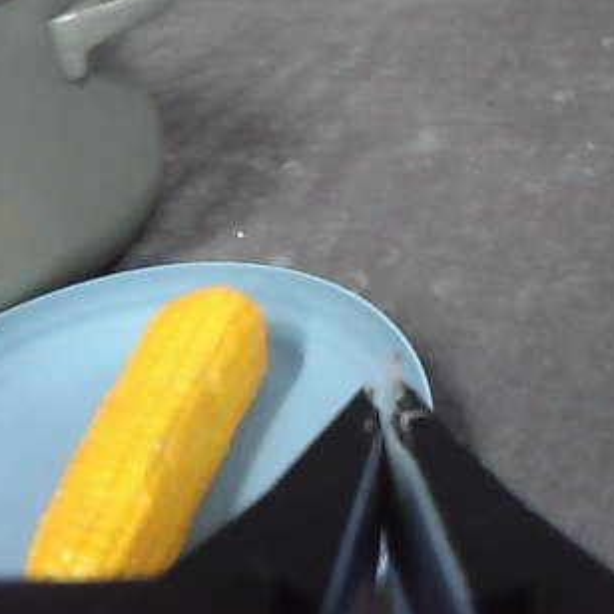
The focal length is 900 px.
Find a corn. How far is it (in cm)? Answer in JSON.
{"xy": [116, 521], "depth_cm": 23.9}
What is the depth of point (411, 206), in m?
0.434
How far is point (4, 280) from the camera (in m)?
0.347
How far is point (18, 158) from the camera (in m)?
0.338
